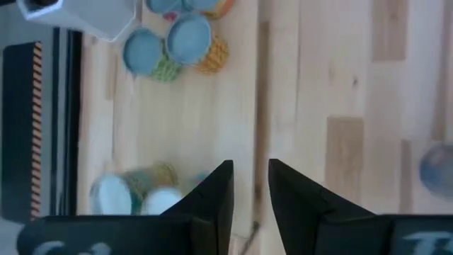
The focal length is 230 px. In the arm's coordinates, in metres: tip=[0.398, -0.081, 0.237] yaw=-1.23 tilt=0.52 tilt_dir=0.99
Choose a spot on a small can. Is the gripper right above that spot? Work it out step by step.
Small can: at (120, 190)
Where the gripper would land: (290, 151)
Error right in the picture ≈ -0.186 m
Error up in the picture ≈ -0.045 m
Picture right, in the arm's axes = (cos(yaw), sin(yaw)) = (cos(-1.23), sin(-1.23)) = (0.334, -0.942)
Picture up, in the arm's axes = (-sin(yaw), cos(yaw)) = (0.942, 0.334)
Move = error right × picture right + error up × picture up = -0.186 × (0.334, -0.942) + (-0.045) × (0.942, 0.334) = (-0.105, 0.160) m
New position = tip + move = (0.398, -0.081) + (-0.105, 0.160) = (0.293, 0.079) m
Length of the move = √((-0.105)² + 0.160²) = 0.191 m
Lined up (within 0.02 m)? 0.191 ≥ 0.02, so no
